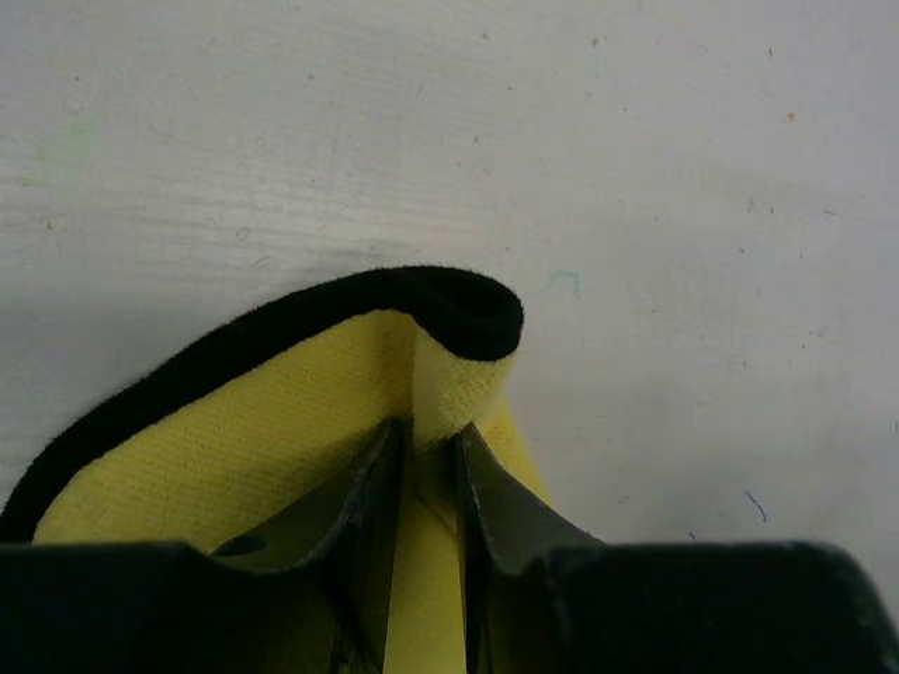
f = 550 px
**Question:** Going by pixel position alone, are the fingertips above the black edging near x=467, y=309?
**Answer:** no

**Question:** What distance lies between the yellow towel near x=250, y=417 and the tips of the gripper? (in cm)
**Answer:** 4.6 centimeters

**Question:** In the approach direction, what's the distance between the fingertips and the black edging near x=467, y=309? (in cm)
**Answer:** 2.1 centimeters

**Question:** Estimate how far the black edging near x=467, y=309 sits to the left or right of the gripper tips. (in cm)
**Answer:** right: 1.0 centimeters

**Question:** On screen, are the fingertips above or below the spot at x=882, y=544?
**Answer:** above

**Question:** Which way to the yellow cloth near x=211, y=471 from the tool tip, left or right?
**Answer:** left

